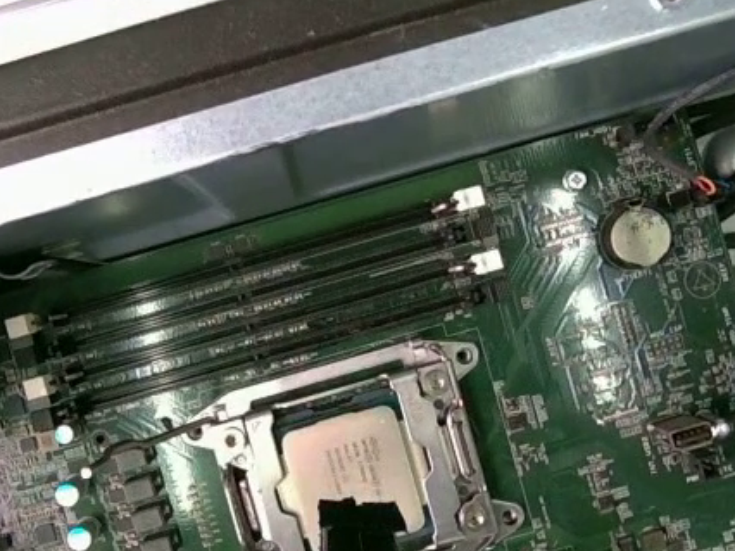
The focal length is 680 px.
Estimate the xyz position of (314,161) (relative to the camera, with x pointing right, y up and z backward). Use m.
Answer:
(-0.013, 0.027, -0.162)

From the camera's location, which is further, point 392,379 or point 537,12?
point 392,379

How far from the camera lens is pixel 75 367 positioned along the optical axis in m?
0.22

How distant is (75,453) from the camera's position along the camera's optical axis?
0.23 metres

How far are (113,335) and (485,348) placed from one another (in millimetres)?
126

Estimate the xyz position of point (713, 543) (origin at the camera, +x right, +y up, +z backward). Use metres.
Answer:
(0.116, -0.090, -0.238)

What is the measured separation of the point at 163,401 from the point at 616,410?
0.503ft

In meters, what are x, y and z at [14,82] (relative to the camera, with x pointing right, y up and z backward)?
(-0.042, 0.023, -0.078)

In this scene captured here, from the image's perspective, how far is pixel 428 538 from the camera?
225mm

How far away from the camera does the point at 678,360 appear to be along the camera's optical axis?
0.781 ft

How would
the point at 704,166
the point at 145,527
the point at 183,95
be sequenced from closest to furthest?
the point at 183,95 < the point at 145,527 < the point at 704,166

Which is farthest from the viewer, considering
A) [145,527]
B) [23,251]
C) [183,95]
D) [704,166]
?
[704,166]

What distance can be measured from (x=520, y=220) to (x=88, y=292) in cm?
14.8

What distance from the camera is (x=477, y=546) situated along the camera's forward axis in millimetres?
229

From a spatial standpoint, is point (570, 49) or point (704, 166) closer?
point (570, 49)

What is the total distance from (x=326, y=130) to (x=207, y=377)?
0.16 meters

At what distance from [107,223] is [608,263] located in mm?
162

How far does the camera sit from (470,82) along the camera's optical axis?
0.08 meters

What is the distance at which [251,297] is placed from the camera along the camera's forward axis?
0.23 m

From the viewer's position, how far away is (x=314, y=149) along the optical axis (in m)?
0.15

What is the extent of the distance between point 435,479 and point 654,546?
7.8 cm

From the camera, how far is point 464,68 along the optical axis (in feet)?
0.27
